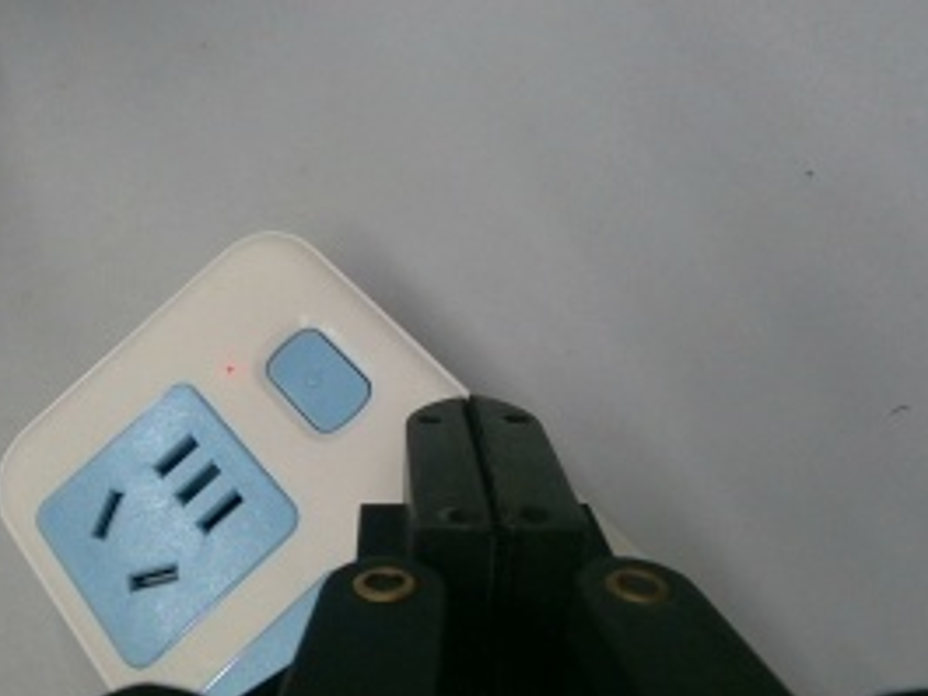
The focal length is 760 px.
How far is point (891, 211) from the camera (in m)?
0.141
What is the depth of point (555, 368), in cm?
14.5
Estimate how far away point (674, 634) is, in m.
0.062
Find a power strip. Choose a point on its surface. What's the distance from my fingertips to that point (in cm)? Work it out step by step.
Where the fingertips would meet: at (447, 449), depth ≈ 11.2 cm
Power strip: at (190, 477), depth ≈ 12.1 cm
Forward = object depth - fingertip depth = 12.1 - 11.2 = 0.9 cm
Right of the fingertips ≈ -4.0 cm
Down from the fingertips ≈ 0.5 cm
Total distance = sqrt(forward^2 + right^2 + down^2) = sqrt(0.9^2 + (-4.0)^2 + 0.5^2) = 4.1 cm
